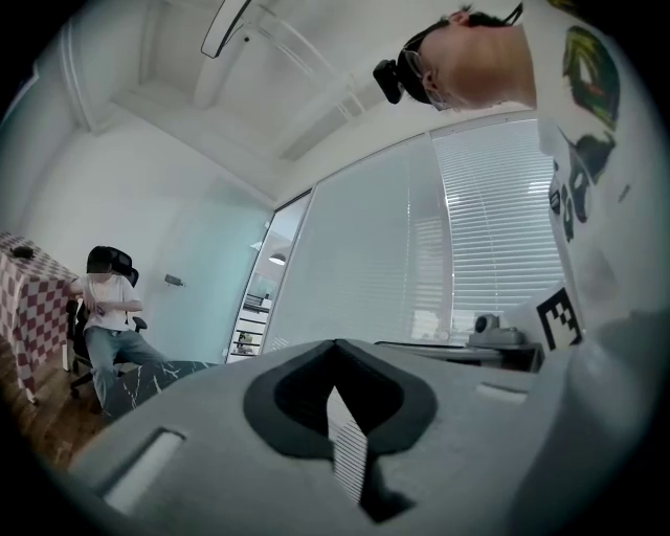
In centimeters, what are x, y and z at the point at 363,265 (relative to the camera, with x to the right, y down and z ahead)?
(14.4, -0.5, 79.3)

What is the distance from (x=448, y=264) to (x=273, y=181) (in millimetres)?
2586

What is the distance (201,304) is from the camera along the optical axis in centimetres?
146.7

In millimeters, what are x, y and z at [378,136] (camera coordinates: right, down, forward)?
(381, -1153, 1143)

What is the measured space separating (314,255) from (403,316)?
2.328 ft

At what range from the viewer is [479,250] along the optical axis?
46.4 cm

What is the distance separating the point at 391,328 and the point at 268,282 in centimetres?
242.7

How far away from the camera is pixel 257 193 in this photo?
199.8 centimetres

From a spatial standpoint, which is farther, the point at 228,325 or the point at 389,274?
the point at 228,325

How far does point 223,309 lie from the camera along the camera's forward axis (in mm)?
1663

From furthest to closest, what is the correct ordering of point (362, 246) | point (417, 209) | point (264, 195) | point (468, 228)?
point (264, 195)
point (362, 246)
point (417, 209)
point (468, 228)

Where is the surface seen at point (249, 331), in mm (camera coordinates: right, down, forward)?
(-1339, 1017, 2192)

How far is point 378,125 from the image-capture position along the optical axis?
1231 millimetres

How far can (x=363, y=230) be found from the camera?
0.874 m

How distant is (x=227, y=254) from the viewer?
1727mm

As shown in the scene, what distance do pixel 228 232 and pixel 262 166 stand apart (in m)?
1.194

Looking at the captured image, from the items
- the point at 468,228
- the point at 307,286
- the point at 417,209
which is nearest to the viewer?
the point at 468,228

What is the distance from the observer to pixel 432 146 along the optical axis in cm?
74.1

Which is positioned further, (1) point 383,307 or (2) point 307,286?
(2) point 307,286

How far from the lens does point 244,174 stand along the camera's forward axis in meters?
1.874

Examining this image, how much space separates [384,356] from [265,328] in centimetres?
127.3

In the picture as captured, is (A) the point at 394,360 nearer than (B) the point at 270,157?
Yes

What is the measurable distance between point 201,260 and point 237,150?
1.643 m
